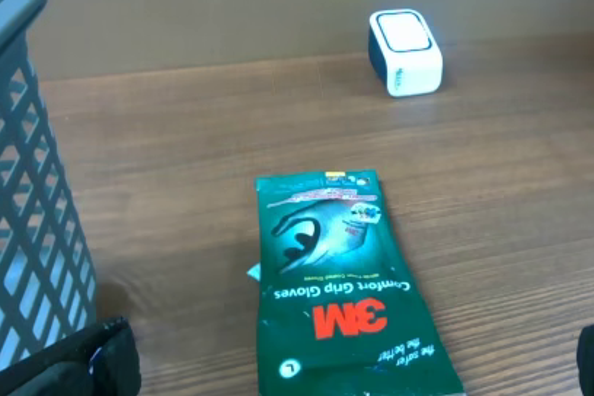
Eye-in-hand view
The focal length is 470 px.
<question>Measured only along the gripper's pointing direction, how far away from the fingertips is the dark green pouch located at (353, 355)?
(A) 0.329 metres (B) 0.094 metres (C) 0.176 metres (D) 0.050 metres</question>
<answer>C</answer>
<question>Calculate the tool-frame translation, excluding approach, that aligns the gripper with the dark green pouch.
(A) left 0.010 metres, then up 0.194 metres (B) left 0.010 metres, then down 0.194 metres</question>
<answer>B</answer>
